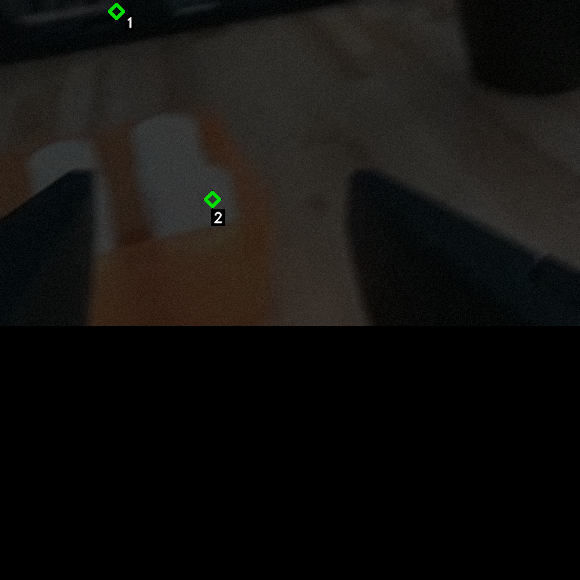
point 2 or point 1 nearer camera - point 2
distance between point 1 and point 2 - 50.2 cm
